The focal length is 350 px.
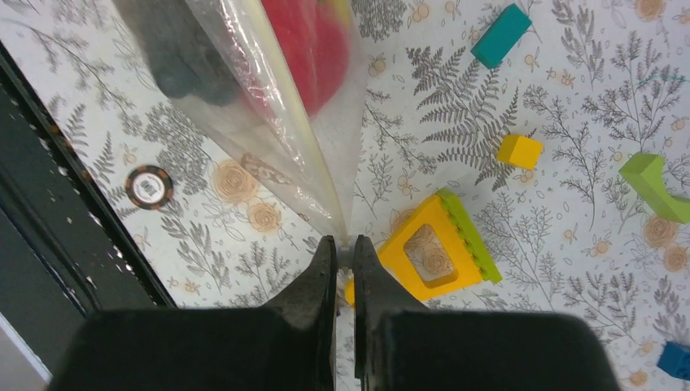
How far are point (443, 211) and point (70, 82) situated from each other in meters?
0.34

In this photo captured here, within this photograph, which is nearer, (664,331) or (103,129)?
(103,129)

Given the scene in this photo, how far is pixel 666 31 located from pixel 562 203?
0.18 meters

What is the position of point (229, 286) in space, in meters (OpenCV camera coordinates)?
(-0.113, 0.083, 0.335)

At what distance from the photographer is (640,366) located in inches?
15.56

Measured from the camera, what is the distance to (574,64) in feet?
1.07

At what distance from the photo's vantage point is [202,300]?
1.097 ft

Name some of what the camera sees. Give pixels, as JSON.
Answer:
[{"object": "red fruit", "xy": [304, 48]}]

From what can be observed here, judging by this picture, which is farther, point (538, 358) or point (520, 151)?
point (520, 151)

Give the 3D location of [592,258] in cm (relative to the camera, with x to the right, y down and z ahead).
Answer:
(25.6, 6.2, 36.5)

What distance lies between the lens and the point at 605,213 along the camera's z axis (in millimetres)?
357

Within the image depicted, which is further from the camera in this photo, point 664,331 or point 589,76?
point 664,331

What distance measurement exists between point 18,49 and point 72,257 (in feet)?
0.58

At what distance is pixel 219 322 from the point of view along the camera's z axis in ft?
0.11

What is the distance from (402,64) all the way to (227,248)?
23.1 cm

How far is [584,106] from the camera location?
33.5 centimetres

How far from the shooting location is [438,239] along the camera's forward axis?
0.33 m

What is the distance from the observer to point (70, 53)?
28.7 centimetres
